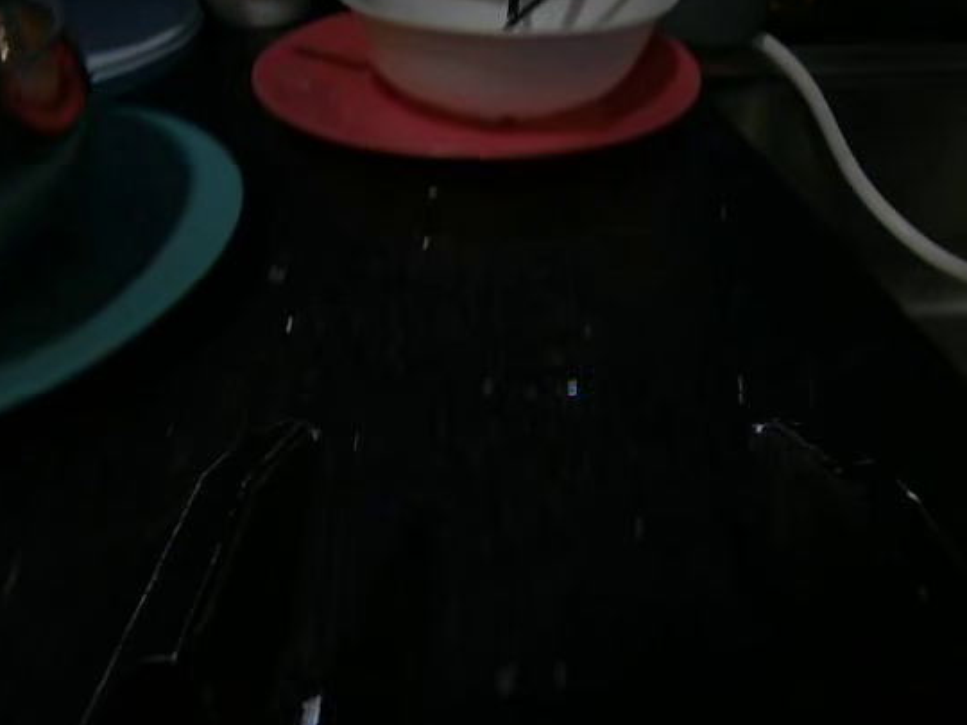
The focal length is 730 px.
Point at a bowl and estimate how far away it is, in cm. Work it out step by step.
Pixel: (441, 47)
Opposite edges: (369, 43), (645, 43)
Apparent span = 645 − 369 = 276 px
Real span ≈ 12.1 cm
Distance = focal length × real span / apparent span = 730 × 12.1 / 276 = 32.0 cm
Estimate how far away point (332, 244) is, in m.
0.27
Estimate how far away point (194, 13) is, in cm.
43.3
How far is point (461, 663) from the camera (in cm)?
14.6
